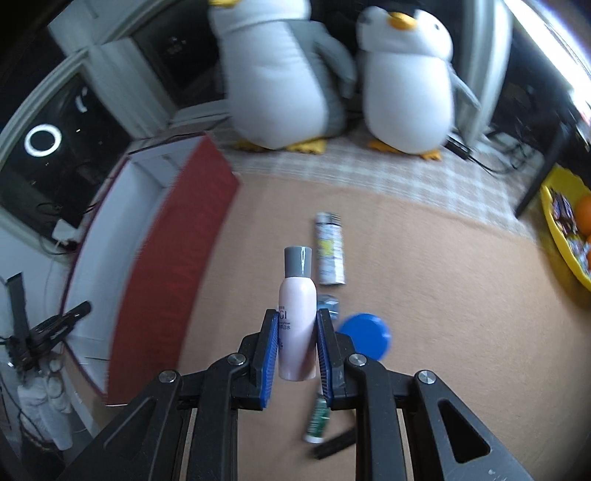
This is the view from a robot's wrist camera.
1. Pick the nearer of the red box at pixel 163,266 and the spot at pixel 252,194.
The red box at pixel 163,266 is nearer the lens.
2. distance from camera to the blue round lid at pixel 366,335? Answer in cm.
Estimated at 18.8 cm.
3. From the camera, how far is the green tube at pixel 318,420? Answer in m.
Depth: 0.165 m.
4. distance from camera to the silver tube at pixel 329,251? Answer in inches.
Looks like 9.1 in.
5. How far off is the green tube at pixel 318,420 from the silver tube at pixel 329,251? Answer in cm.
About 16.5 cm.
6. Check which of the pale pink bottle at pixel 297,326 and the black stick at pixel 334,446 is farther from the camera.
The farther one is the black stick.
